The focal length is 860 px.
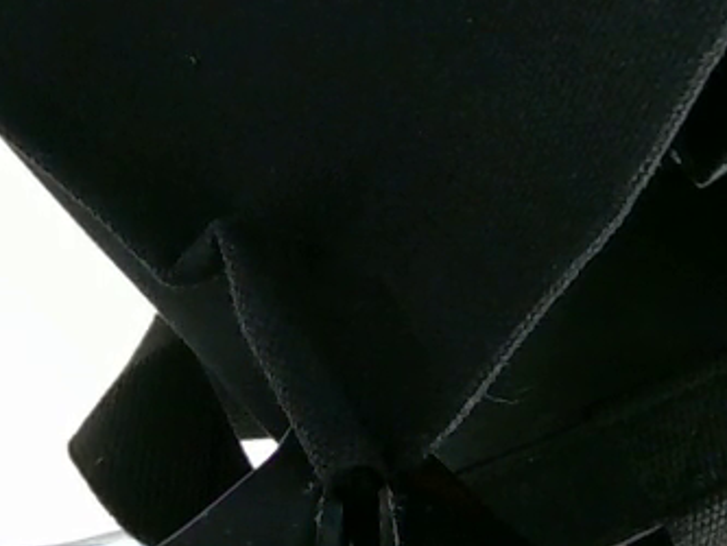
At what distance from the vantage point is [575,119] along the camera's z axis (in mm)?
101

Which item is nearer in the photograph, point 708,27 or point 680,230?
point 708,27

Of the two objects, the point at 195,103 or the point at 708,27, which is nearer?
the point at 708,27

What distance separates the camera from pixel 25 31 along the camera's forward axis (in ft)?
0.447

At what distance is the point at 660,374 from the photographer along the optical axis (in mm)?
192

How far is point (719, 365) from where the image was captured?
0.191 meters

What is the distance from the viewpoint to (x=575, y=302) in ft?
0.663

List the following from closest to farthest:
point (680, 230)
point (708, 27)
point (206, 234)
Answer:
1. point (708, 27)
2. point (206, 234)
3. point (680, 230)

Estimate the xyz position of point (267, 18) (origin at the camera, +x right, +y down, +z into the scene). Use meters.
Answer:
(-0.014, -0.036, 0.122)

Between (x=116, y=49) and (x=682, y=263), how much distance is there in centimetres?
14.1

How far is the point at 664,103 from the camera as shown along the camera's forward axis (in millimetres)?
96

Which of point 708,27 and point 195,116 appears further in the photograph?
point 195,116

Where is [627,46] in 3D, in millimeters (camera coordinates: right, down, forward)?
(30, -25, 97)

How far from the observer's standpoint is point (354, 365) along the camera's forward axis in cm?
11.1

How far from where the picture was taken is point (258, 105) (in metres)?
0.124

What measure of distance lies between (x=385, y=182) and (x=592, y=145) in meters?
0.028

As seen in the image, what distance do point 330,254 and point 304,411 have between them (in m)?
0.024

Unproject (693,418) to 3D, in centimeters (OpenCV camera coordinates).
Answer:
(7.2, 3.2, 18.6)

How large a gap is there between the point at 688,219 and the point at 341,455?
147 mm

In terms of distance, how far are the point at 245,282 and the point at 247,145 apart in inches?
0.84

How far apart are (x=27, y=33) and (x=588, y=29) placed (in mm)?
88

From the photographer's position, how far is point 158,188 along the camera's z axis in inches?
5.17

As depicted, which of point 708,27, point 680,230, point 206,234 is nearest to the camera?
point 708,27
